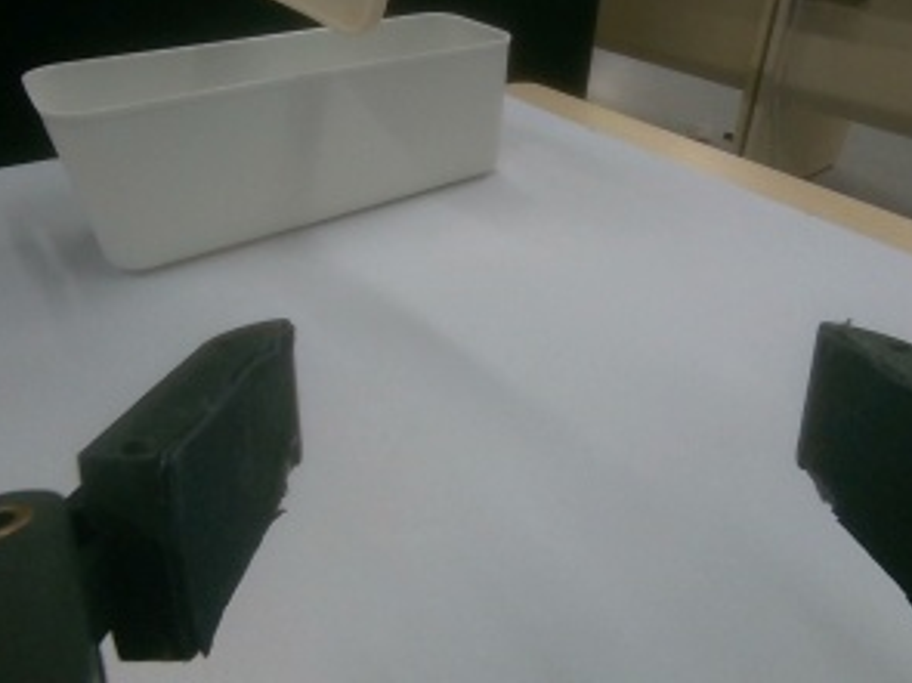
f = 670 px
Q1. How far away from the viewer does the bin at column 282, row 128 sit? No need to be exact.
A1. Roughly 37 cm.

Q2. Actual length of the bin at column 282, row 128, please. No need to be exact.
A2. I make the bin at column 282, row 128 about 25 cm.

